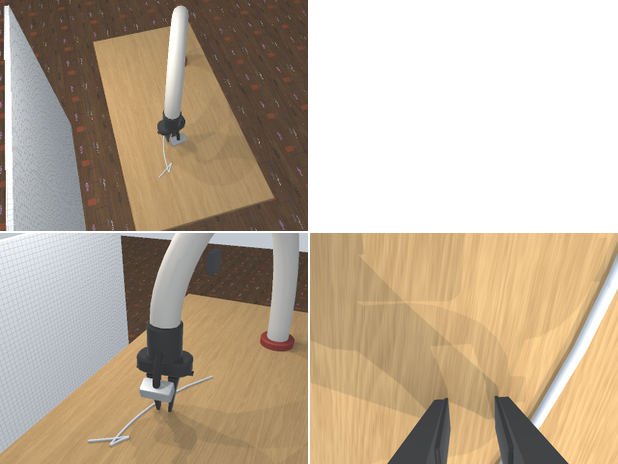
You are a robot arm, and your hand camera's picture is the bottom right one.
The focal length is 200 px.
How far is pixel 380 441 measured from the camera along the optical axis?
0.096 m

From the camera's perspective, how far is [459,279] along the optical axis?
0.077 m

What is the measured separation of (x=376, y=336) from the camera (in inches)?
3.24

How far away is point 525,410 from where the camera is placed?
0.300 feet

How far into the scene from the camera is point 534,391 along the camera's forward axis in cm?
8.9

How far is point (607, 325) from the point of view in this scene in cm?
8.1

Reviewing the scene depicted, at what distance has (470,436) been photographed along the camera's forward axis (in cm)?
9.5
